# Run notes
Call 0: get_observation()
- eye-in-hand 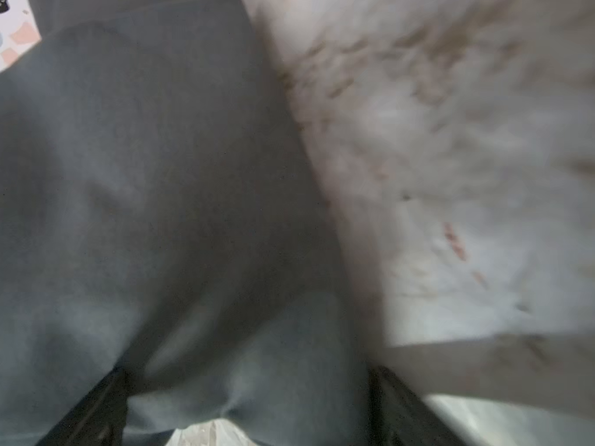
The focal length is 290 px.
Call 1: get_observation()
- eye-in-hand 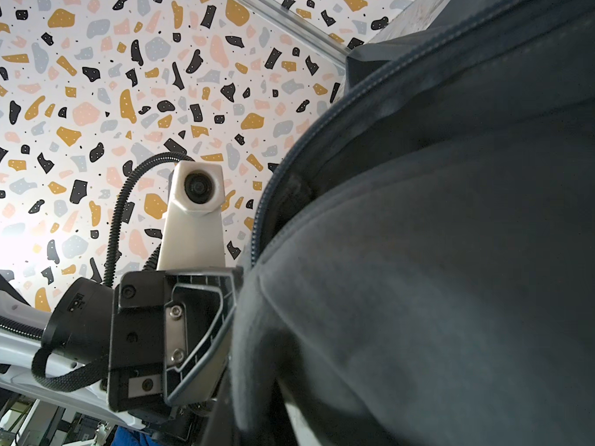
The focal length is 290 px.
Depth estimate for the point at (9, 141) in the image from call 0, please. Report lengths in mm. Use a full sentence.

The camera is separated from the point at (9, 141) in the image from call 0 by 84 millimeters.

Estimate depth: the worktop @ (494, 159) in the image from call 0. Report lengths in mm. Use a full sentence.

By my estimate, the worktop @ (494, 159) in the image from call 0 is 74 millimeters from the camera.

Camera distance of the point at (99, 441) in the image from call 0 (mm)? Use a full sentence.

From the lens, the point at (99, 441) in the image from call 0 is about 70 millimeters away.

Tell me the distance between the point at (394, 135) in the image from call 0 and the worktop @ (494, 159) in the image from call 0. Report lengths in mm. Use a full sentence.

Measured point to point, the point at (394, 135) in the image from call 0 and the worktop @ (494, 159) in the image from call 0 are 24 millimeters apart.

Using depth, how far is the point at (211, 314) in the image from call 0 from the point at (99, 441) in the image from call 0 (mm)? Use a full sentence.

The distance separating the point at (211, 314) in the image from call 0 and the point at (99, 441) in the image from call 0 is roughly 41 millimeters.

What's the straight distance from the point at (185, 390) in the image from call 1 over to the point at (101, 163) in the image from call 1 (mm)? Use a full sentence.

Measured point to point, the point at (185, 390) in the image from call 1 and the point at (101, 163) in the image from call 1 are 710 millimeters apart.

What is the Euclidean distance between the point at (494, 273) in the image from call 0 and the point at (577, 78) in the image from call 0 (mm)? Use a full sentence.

The point at (577, 78) in the image from call 0 lies at a distance from the point at (494, 273) in the image from call 0 of about 39 millimeters.

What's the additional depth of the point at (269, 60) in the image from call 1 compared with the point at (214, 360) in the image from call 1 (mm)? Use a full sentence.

The camera's distance to the point at (269, 60) in the image from call 1 is greater than its distance to the point at (214, 360) in the image from call 1 by 626 millimeters.

